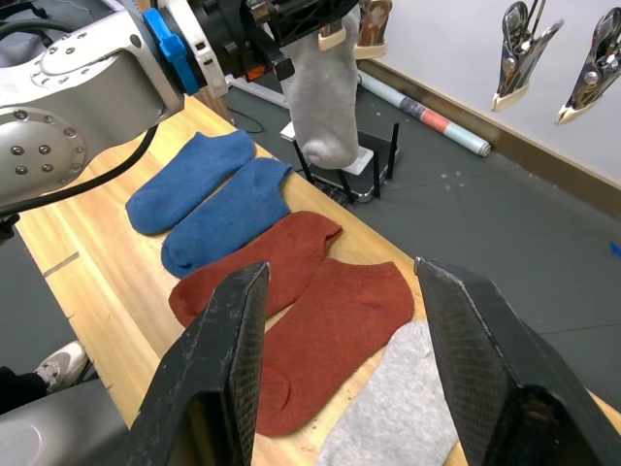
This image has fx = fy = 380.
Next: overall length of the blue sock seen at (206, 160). Around 17.7 cm
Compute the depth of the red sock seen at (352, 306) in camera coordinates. Around 35.2 cm
